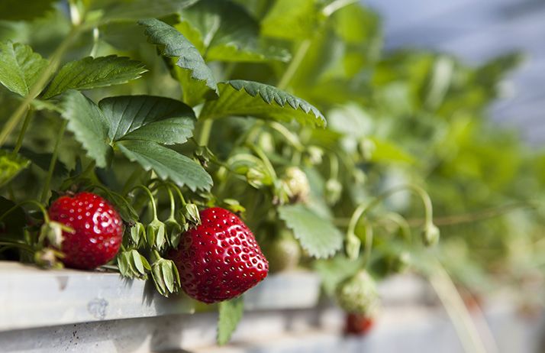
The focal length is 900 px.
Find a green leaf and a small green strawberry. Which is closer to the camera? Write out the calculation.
Green leaf: pixel (260, 104), depth ≈ 36.5 cm
Small green strawberry: pixel (359, 294), depth ≈ 44.5 cm
Comparison: 36.5 < 44.5
Answer: green leaf
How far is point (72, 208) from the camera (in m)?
0.321
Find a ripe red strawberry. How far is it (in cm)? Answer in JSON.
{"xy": [219, 257], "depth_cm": 34.3}
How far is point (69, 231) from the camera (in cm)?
31.6
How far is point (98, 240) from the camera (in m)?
0.323
